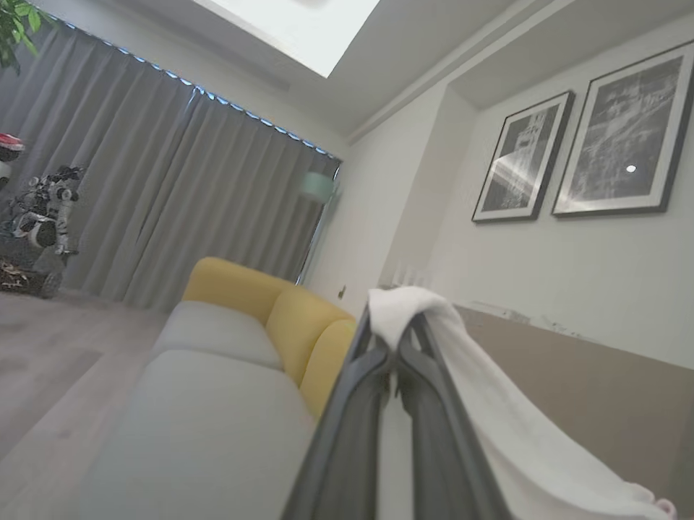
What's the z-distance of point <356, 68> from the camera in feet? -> About 9.5 ft
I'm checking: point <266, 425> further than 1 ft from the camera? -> Yes
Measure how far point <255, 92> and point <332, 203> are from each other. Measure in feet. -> About 4.4 ft
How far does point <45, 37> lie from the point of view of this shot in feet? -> About 10.3 ft
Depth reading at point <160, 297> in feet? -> About 11.3 ft
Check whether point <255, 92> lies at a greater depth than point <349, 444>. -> Yes
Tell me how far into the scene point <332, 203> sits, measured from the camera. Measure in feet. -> About 12.0 ft
